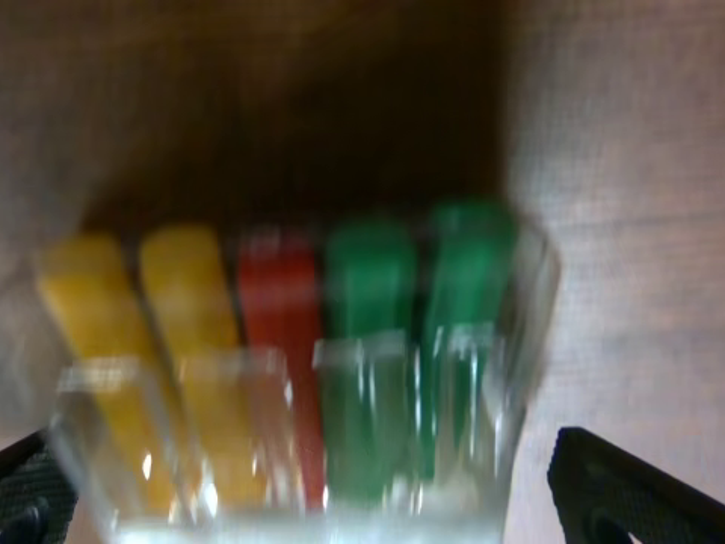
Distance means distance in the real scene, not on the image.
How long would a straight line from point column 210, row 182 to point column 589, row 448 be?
From point column 210, row 182 to point column 589, row 448 it is 76 mm.

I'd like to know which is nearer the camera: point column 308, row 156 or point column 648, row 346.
Comparing point column 308, row 156 with point column 648, row 346, the nearer to the camera is point column 308, row 156.

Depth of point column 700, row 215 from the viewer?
Point column 700, row 215 has a depth from the camera of 86 mm.

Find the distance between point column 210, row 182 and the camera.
The camera is separated from point column 210, row 182 by 69 mm.

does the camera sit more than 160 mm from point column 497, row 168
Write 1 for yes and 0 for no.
0

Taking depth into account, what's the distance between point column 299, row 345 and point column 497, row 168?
Point column 299, row 345 and point column 497, row 168 sit about 39 mm from each other.

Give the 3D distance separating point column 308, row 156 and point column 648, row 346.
Straight-line distance, point column 308, row 156 to point column 648, row 346: 77 mm.

